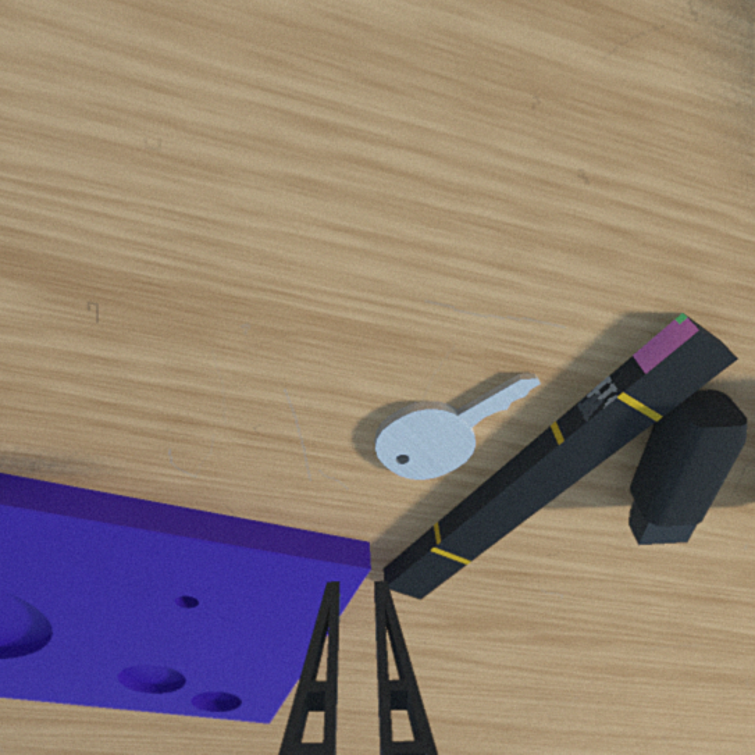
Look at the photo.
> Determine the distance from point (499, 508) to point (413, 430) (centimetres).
3.9 centimeters
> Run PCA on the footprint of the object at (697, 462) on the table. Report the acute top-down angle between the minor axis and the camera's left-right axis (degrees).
2 degrees
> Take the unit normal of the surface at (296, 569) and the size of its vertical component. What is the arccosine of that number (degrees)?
0 degrees
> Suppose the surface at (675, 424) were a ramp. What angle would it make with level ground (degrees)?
90 degrees
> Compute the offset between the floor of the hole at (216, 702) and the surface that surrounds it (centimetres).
0.5 centimeters
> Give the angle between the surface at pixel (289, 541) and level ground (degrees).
90 degrees
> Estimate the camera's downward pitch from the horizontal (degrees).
51 degrees
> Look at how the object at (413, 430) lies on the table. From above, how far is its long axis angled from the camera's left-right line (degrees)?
38 degrees
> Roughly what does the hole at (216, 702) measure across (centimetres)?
2.0 centimeters
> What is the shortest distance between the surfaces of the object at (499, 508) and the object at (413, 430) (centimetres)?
1.3 centimeters
